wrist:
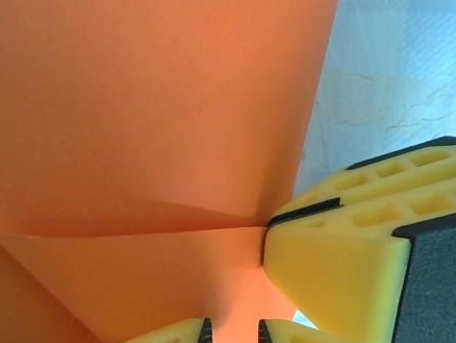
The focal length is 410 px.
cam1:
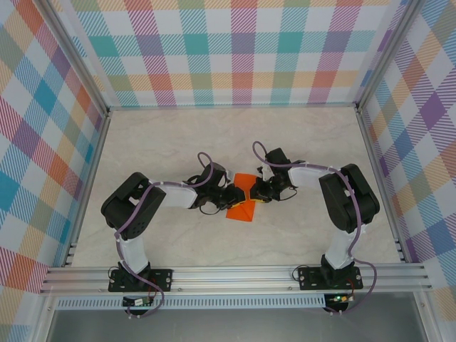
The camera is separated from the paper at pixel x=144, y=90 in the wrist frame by 7.8 cm.
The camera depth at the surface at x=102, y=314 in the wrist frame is 8.2 cm.
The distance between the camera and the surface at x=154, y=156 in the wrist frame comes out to 8.4 cm.
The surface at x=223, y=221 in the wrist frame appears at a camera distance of 10.7 cm.
